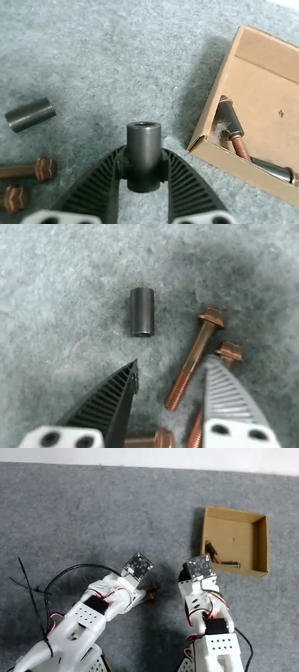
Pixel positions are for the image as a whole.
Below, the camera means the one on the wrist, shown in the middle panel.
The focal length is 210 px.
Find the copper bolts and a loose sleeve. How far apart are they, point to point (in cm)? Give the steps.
Copper bolts: at (194, 357), depth ≈ 13.8 cm
Loose sleeve: at (142, 312), depth ≈ 14.6 cm
Difference across the image ≈ 4.6 cm
Depth difference = 14.6 − 13.8 = 0.8 cm
Straight-line distance = √(difference across the image² + depth difference²) = √(4.6² + 0.8²) = 4.7 cm
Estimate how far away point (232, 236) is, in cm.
15.7
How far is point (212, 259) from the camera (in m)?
0.156
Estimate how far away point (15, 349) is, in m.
0.175
